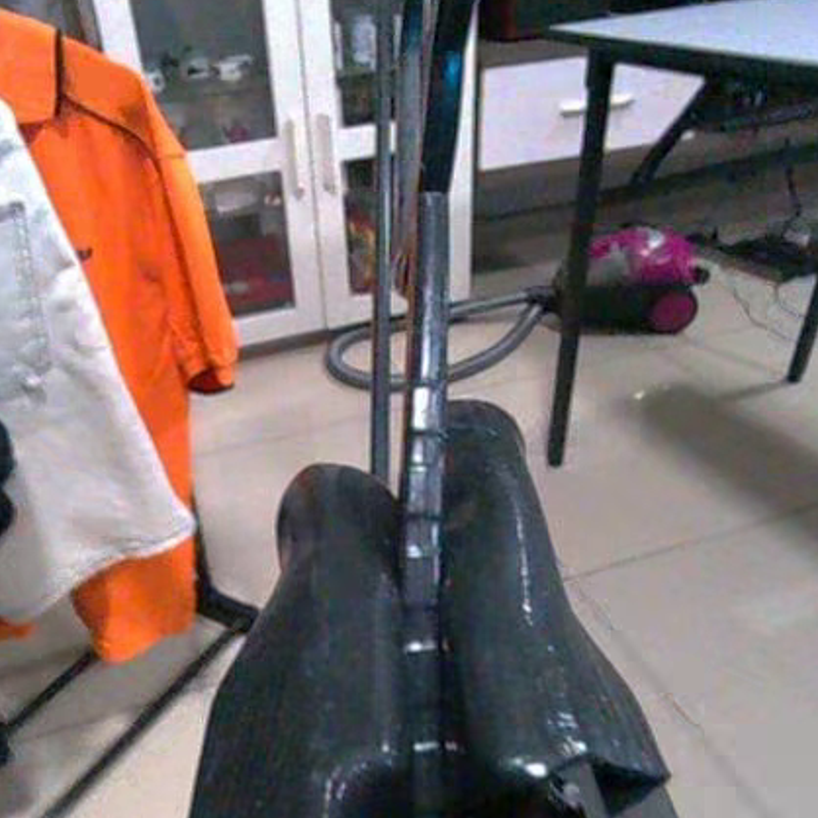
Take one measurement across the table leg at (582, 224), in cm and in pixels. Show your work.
Real size ≈ 60.9 cm
Endpoints: (555, 465), (602, 55)
Size in the image = √((602 − 555)² + (465 − 55)²) = 413 px
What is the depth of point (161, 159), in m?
0.638
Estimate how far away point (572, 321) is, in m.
1.174
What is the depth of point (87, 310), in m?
0.601
